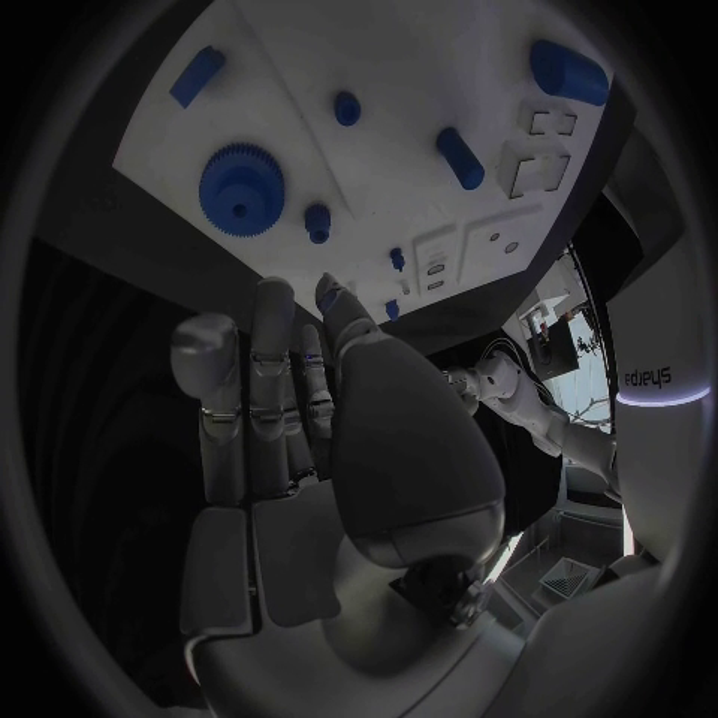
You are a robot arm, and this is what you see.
Prompt: Could you estimate how far the gear at column 240, row 184 is from the camera? Use cm.
Response: Its depth is about 9.3 centimeters.

Prompt: depth from camera for the point at column 237, row 287
Use cm.
Response: 20.7 centimeters.

Prompt: Relative to the point at column 199, row 202, how far back does the point at column 498, row 186 sit? Use cm.
Response: The gap is 3.4 centimeters.

Prompt: Range to the point at column 492, row 428? Use cm.
Response: Roughly 108.1 centimeters.

Prompt: For the log: distance between the gear at column 240, row 184 and the point at column 237, row 287? Use cm.
Response: It's about 13.3 centimeters.

Prompt: What depth does the camera see the point at column 394, row 156 at? Use cm.
Response: It's roughly 10.7 centimeters from the lens.

